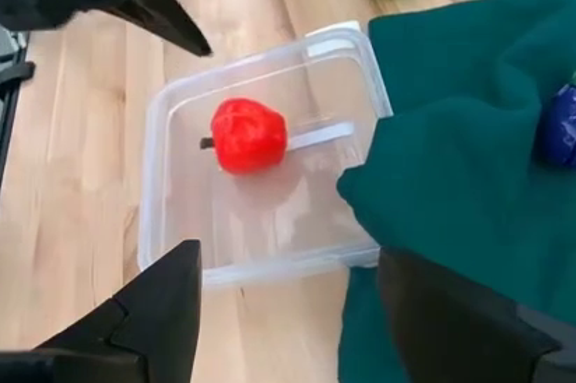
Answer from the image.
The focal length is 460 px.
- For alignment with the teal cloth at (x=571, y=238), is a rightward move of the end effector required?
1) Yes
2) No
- 1
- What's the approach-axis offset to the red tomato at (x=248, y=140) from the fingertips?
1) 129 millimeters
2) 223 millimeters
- 2
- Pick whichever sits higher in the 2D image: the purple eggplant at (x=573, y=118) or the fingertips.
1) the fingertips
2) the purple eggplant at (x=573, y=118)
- 2
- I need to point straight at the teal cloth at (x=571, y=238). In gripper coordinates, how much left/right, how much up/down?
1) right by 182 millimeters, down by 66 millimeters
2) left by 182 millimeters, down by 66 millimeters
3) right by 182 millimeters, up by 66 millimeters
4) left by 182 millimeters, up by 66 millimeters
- 1
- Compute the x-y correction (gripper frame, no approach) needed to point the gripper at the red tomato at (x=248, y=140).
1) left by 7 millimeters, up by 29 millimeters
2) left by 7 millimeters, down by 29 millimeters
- 2
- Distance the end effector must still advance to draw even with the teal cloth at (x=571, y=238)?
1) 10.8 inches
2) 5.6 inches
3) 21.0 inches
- 2
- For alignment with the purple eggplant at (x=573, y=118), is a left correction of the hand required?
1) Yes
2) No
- 2
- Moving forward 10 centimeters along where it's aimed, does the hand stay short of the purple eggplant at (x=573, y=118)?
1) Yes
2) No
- 1
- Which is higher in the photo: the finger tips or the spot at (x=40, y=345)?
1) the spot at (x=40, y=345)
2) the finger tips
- 2
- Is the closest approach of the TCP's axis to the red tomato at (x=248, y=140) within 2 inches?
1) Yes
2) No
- 1
